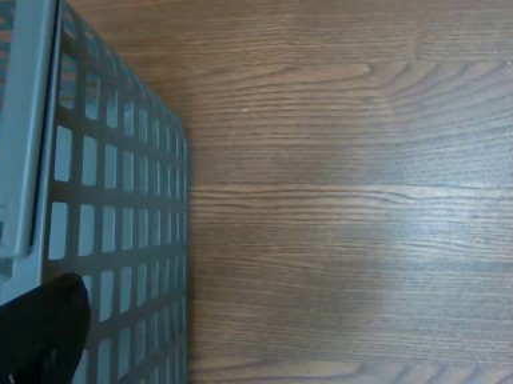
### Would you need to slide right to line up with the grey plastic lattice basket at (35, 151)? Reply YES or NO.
NO

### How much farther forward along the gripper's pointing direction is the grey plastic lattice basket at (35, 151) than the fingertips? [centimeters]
7.1 centimeters

